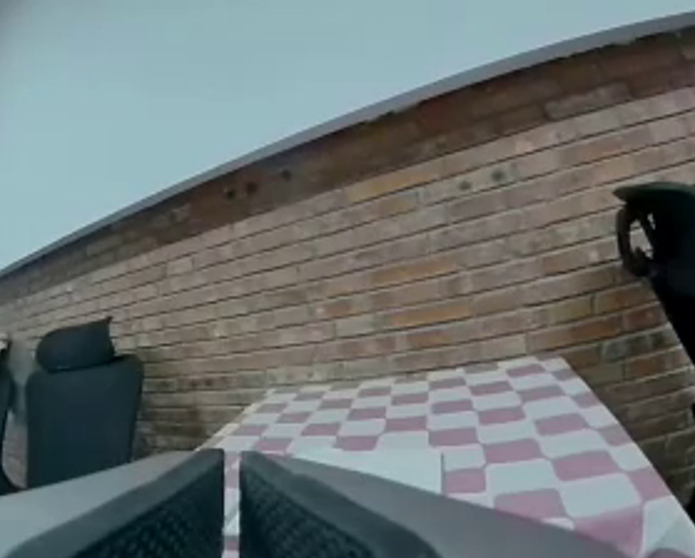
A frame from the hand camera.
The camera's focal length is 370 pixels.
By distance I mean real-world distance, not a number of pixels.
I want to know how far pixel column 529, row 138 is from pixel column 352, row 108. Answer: 0.44 meters
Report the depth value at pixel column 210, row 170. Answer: 0.98 meters
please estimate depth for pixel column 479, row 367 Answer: 0.97 meters
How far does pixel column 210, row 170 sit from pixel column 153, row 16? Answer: 0.60 meters
